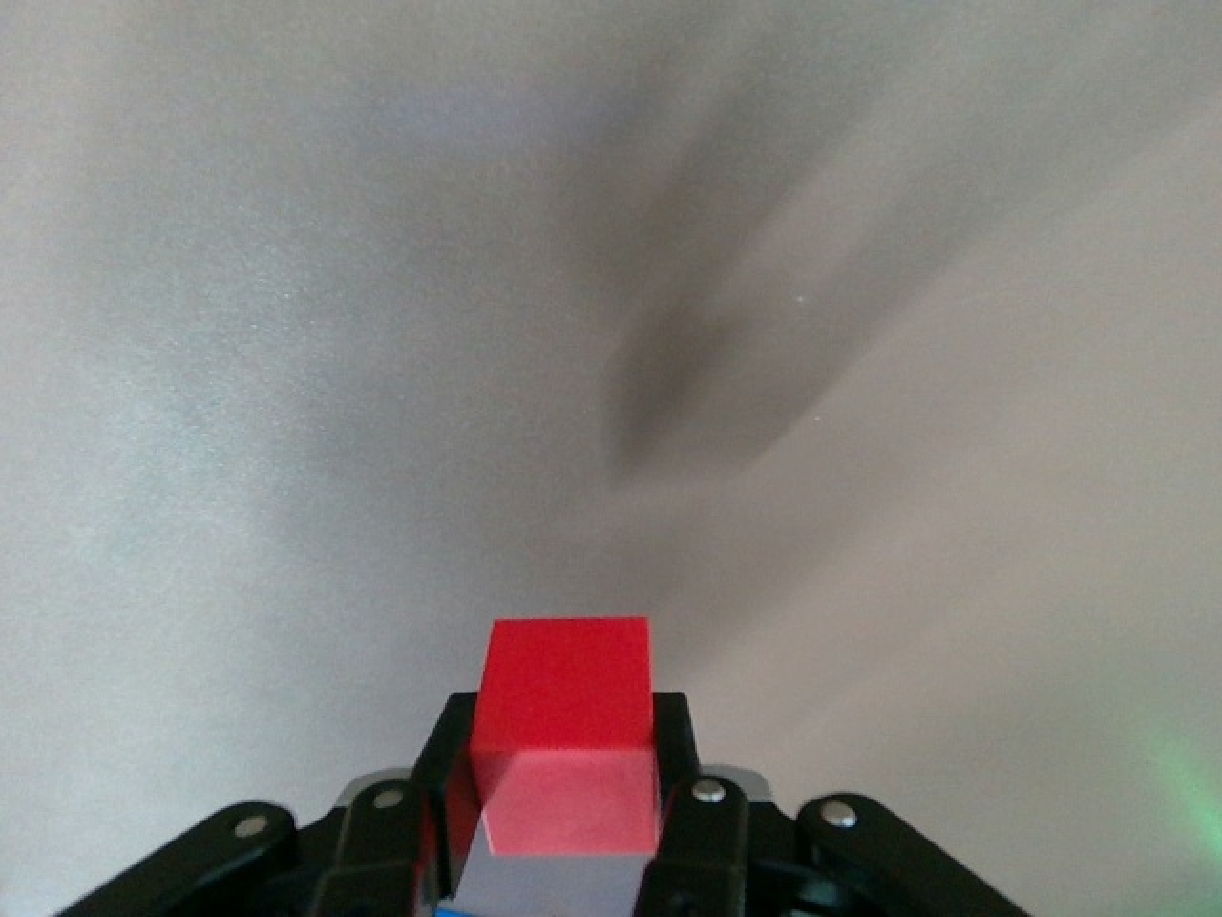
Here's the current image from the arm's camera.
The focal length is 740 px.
Operator: Please work out how wide the red cube is. No need to be exact.
Robot: about 3 cm
Operator: Please, the length of the red cube? No need to be exact.
Robot: about 5 cm
